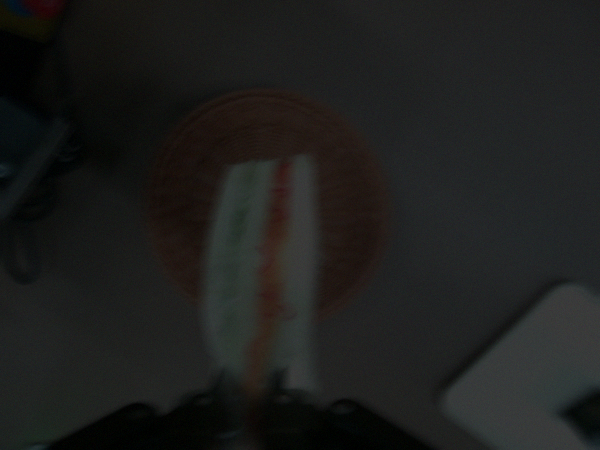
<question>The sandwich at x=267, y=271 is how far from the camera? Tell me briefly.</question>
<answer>The depth is 0.147 m.</answer>
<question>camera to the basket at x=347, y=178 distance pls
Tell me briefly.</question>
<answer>0.451 m, roughly.</answer>
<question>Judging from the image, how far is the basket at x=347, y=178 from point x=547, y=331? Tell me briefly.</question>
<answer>Somewhere around 0.360 m.</answer>
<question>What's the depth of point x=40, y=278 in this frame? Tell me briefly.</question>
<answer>Estimated at 0.529 m.</answer>
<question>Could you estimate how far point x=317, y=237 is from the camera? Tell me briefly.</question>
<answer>Roughly 0.166 m from the viewpoint.</answer>
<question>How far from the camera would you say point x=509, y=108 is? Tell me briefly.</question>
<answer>Somewhere near 0.436 m.</answer>
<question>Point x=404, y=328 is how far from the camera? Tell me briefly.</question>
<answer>About 0.521 m from the camera.</answer>
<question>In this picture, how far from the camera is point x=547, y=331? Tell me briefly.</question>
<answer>Somewhere near 0.507 m.</answer>
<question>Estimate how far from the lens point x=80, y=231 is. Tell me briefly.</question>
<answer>The camera is 0.506 m from point x=80, y=231.</answer>
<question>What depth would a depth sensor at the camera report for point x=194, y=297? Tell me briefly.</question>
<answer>The camera is 0.462 m from point x=194, y=297.</answer>
